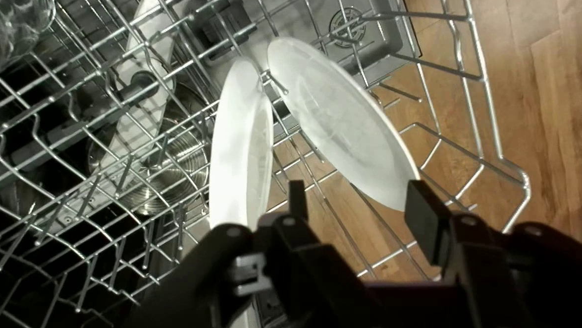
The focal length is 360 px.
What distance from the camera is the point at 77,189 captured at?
39.2 cm

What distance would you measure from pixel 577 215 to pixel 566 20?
82.4 centimetres

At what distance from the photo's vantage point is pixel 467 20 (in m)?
0.272

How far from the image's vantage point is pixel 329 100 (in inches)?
12.54

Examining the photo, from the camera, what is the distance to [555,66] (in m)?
1.169

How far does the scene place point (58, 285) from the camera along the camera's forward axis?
0.442 m

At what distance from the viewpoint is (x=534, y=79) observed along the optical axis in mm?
1172

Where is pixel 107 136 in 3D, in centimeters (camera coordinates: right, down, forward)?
(-20.5, -3.1, 40.6)

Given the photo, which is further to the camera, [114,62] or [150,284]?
[150,284]

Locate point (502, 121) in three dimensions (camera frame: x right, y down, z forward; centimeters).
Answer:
(71.2, -14.2, 122.2)

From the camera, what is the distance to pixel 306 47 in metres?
0.263

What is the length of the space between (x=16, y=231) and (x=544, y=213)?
168.0 centimetres

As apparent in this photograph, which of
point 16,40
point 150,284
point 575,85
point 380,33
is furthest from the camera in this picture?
point 575,85

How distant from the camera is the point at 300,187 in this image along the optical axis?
156mm

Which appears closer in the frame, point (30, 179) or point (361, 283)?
point (361, 283)

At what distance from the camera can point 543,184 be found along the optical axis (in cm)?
137.8

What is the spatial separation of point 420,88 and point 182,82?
88.6 centimetres

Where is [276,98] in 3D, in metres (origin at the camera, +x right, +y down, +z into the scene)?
(-0.017, -0.075, 0.417)

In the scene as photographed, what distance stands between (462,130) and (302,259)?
1.255 m

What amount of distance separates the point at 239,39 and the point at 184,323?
32.9 centimetres

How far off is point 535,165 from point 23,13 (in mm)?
1528

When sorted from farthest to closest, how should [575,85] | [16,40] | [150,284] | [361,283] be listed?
1. [575,85]
2. [150,284]
3. [16,40]
4. [361,283]
